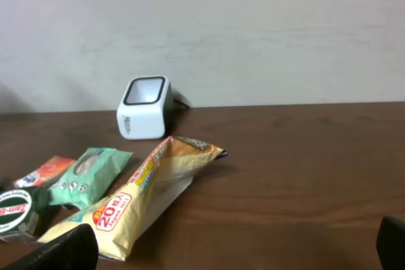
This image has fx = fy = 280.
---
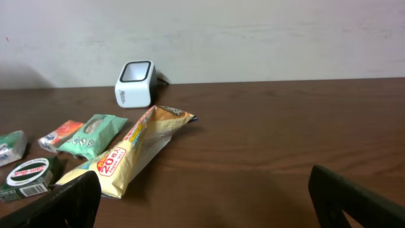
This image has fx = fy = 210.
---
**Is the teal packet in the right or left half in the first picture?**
Left.

